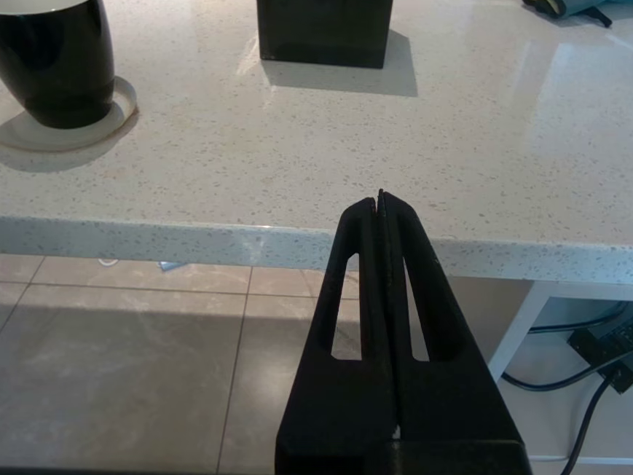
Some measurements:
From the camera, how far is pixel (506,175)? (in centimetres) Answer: 34.7
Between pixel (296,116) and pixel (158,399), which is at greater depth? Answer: pixel (158,399)
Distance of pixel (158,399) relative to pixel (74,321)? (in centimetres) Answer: 34.2
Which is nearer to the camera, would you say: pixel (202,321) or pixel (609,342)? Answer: pixel (609,342)
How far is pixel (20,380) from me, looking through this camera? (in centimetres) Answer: 118.0
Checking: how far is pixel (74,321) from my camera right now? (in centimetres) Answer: 128.2
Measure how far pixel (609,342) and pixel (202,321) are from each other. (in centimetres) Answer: 96.5
